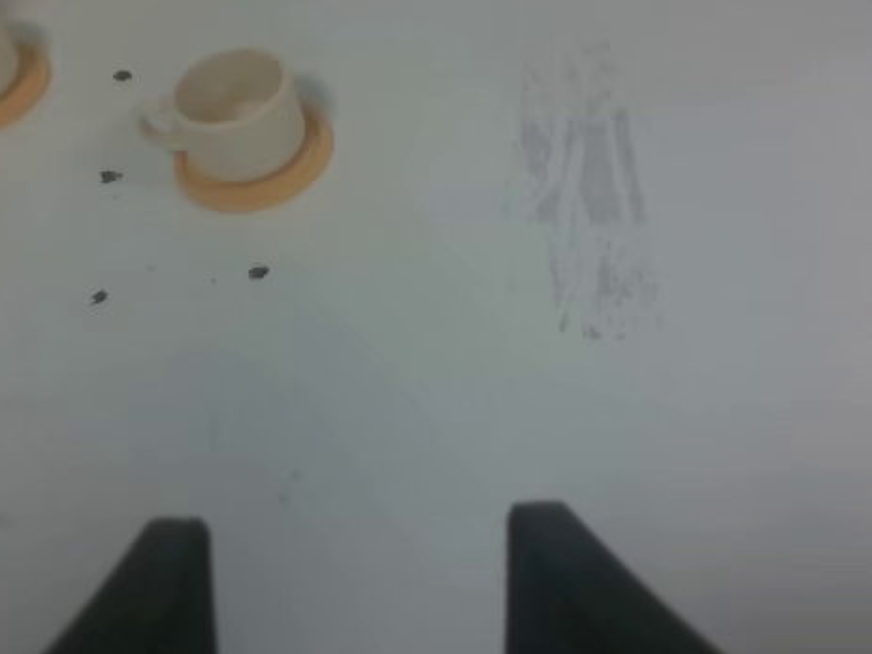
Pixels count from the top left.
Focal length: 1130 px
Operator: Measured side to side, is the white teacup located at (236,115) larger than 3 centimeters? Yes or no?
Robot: Yes.
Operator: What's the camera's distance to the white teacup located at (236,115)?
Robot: 52.1 centimeters.
